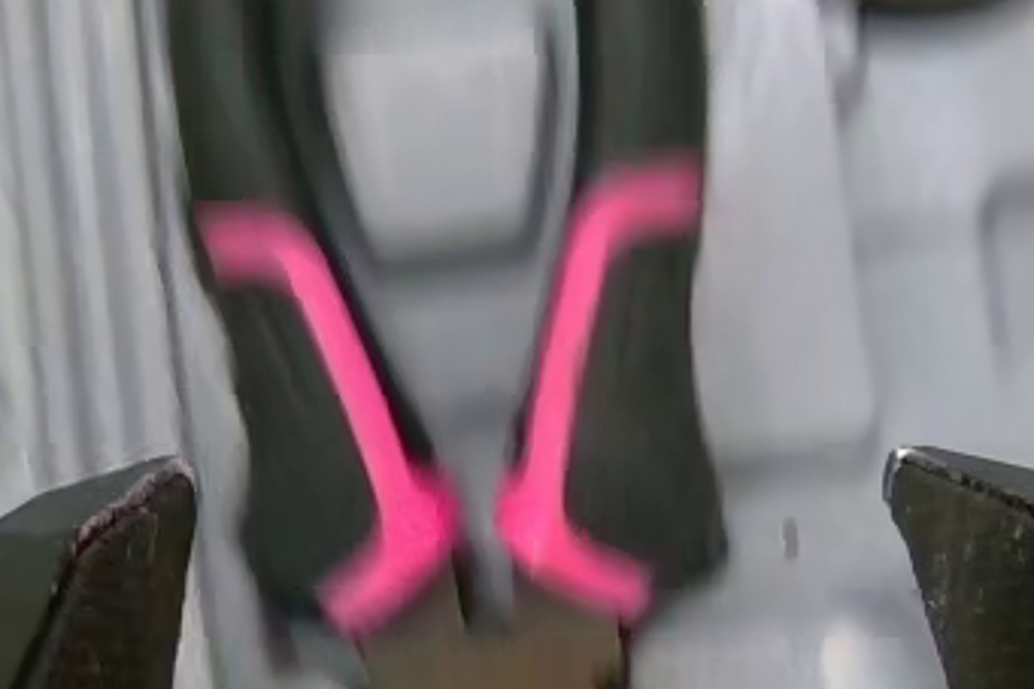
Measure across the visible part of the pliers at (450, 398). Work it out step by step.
True span ≈ 4.7 cm
Endpoints: (243, 422), (689, 372)
Apparent span = √((689 - 243)² + (422 - 372)²) = 449 px
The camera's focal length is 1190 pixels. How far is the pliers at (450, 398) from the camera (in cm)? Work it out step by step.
Depth = focal length · true span / apparent span = 1190 · 4.7 / 449 = 12.5 cm
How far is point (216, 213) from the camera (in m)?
0.13
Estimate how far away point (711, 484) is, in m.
0.12
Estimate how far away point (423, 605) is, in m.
0.12
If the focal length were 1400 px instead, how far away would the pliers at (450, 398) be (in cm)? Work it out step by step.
Depth = focal length · true span / apparent span = 1400 · 4.7 / 449 = 14.7 cm
